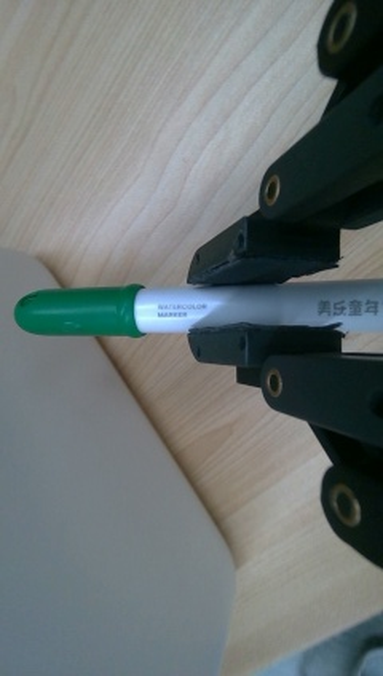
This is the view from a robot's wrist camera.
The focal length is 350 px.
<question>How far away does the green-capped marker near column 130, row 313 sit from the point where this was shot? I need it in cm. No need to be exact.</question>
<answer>~11 cm.</answer>
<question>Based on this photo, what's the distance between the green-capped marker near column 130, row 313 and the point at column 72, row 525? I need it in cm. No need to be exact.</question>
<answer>~8 cm.</answer>
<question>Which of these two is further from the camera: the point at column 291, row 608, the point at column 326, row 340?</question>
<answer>The point at column 291, row 608.</answer>
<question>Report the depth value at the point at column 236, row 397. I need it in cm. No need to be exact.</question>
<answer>~19 cm.</answer>
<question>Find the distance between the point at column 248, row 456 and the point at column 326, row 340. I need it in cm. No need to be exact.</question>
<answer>~13 cm.</answer>
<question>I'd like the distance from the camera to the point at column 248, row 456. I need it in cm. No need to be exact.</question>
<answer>~19 cm.</answer>
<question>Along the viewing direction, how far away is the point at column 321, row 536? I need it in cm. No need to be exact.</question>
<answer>~18 cm.</answer>
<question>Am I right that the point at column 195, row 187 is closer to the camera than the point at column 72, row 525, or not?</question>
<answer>No.</answer>
